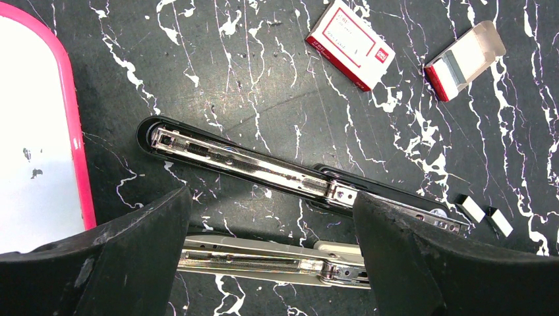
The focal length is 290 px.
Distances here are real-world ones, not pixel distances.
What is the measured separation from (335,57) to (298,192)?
4.37 inches

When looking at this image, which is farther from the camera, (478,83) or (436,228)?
(478,83)

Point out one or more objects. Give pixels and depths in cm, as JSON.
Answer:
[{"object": "opened box", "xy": [465, 60], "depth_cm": 26.4}, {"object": "pink-rimmed whiteboard", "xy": [33, 145], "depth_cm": 13.5}]

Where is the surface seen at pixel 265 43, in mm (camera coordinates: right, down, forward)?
(-6, -91, 219)

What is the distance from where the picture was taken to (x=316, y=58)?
0.232 metres

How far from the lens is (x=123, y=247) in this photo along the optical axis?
0.278 ft

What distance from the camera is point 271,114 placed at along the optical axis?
0.744ft

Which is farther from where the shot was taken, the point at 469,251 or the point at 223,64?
the point at 223,64

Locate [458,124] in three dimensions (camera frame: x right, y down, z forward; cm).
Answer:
(18.2, -3.6, 27.9)

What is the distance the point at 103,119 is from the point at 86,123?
0.012 m

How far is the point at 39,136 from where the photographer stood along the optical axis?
0.137m

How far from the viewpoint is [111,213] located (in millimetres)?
203

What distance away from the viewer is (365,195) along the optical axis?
132mm

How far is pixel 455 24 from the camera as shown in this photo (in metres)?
0.265

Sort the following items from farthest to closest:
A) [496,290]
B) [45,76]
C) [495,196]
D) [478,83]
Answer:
[495,196]
[478,83]
[45,76]
[496,290]

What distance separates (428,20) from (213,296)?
0.306 m

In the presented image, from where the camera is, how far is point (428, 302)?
0.249 feet

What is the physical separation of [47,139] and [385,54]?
0.240 meters
